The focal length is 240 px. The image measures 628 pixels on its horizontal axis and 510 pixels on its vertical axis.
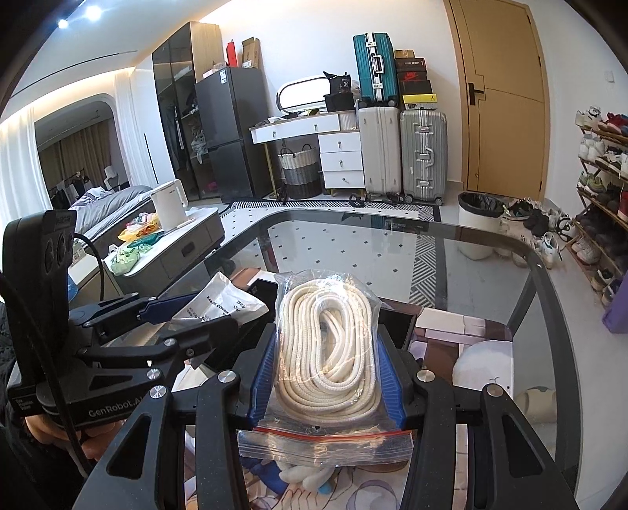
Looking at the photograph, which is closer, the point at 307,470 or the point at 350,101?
the point at 307,470

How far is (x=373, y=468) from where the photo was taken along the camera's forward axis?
149 millimetres

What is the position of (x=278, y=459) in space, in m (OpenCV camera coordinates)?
(-0.023, 0.092, 0.091)

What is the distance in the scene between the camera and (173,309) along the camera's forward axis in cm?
16.3

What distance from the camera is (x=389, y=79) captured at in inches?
49.81

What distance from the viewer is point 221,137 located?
1928 mm

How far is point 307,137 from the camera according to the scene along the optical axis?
6.740ft

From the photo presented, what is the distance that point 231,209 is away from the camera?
220.0cm

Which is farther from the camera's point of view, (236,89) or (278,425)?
(236,89)

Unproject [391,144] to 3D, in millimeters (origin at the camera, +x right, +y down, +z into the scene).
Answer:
(472, -926, 1529)

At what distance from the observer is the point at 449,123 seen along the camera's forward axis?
1598 mm

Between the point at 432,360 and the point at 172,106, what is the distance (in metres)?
3.244

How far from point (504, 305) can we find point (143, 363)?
1.360 ft

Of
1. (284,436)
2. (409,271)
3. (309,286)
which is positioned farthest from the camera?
(409,271)

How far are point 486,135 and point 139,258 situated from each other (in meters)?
2.561

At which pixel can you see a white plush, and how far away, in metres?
(487,361), 0.212 metres

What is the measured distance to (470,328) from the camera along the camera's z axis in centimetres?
25.4

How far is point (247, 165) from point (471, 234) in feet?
6.940
